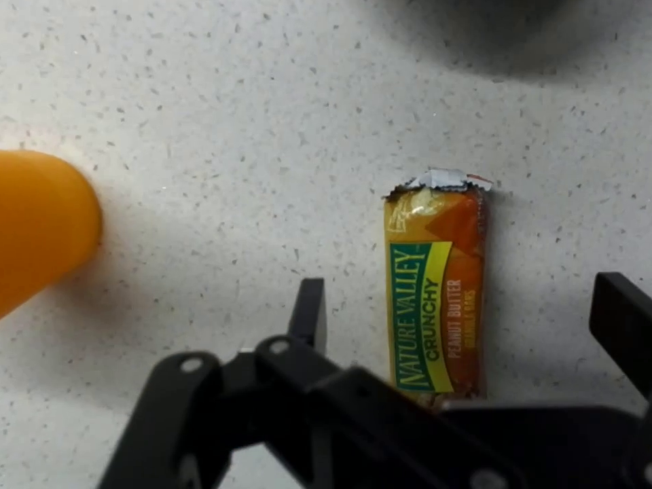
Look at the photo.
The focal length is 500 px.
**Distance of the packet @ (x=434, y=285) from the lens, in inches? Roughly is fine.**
Close to 8 inches.

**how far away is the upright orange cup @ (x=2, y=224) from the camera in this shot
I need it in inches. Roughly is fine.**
The camera is 7 inches from the upright orange cup @ (x=2, y=224).

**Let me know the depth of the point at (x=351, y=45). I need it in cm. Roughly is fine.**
20 centimetres from the camera.

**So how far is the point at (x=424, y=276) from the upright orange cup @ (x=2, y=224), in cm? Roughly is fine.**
I get 15 centimetres.

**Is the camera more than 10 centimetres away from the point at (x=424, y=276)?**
Yes.

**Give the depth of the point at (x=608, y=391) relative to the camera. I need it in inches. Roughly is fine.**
It's 9 inches away.

